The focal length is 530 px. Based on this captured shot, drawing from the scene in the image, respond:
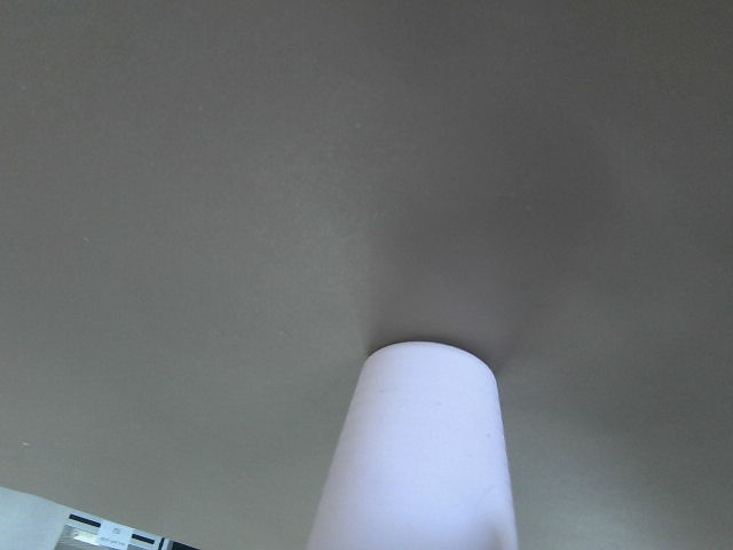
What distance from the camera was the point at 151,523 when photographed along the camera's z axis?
662 millimetres

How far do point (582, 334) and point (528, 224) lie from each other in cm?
6.2

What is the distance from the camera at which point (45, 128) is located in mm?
154

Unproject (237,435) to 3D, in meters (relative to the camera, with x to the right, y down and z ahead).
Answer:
(-0.084, 0.102, 0.344)

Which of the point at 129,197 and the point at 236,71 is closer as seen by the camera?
the point at 236,71

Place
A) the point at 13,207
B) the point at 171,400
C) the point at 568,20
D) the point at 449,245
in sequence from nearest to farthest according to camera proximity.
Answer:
the point at 568,20 → the point at 449,245 → the point at 13,207 → the point at 171,400

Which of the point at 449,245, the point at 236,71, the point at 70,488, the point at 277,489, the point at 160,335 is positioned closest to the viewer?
the point at 236,71

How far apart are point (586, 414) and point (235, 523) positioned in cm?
45.9

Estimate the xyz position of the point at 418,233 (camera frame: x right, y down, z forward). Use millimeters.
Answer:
(16, -14, 164)

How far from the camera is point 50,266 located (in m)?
0.214

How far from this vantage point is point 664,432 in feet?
0.797

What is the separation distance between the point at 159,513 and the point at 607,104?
643mm

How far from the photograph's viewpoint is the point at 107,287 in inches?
8.64

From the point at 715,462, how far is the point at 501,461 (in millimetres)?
144

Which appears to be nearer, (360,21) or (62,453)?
(360,21)

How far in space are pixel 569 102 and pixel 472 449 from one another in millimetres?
115

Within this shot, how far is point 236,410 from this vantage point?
0.307m

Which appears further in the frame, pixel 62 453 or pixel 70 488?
pixel 70 488

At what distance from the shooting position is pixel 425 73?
0.399ft

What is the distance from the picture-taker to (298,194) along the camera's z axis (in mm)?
159

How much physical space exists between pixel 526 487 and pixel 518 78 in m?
0.284

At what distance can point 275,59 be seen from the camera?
12.5 cm

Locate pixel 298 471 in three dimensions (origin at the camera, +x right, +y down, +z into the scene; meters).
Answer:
(-0.050, 0.140, 0.385)
